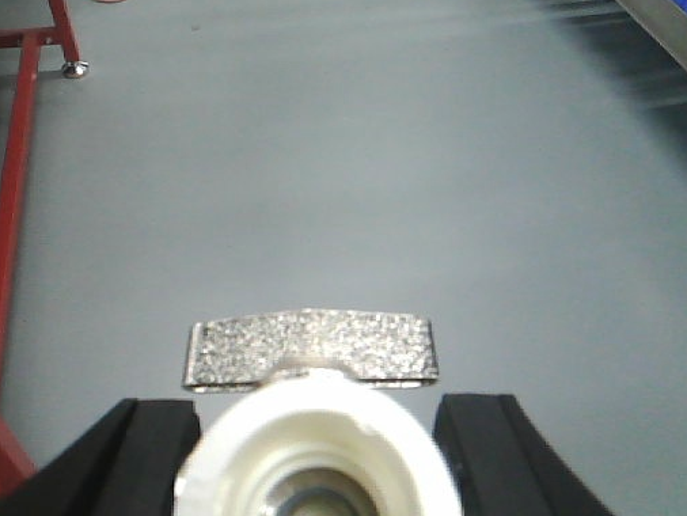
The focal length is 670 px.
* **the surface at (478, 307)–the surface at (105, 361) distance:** 2.6 feet.
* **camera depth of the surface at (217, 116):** 6.1 feet.
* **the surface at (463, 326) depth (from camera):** 4.7 feet.
